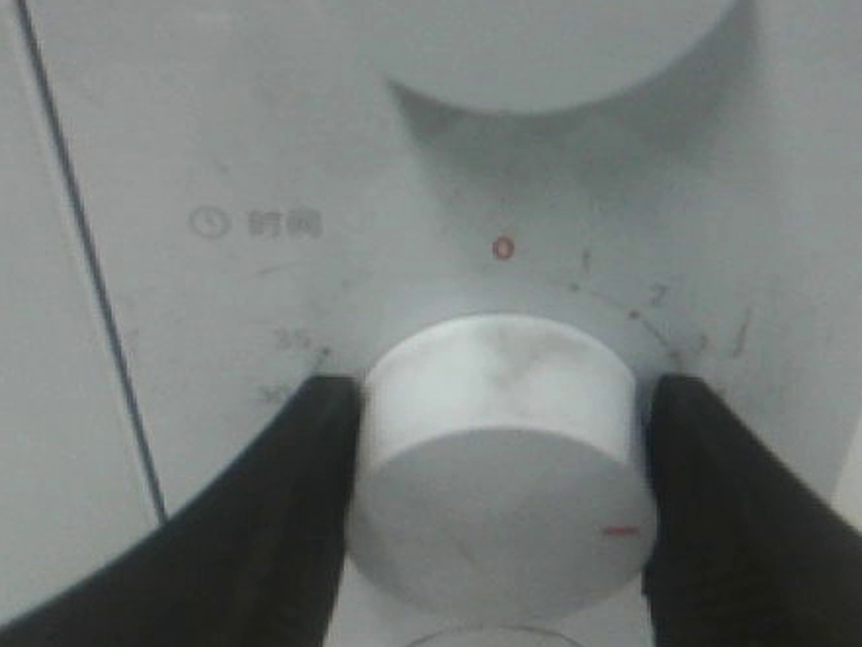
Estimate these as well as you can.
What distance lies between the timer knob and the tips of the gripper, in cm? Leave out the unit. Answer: 1.3
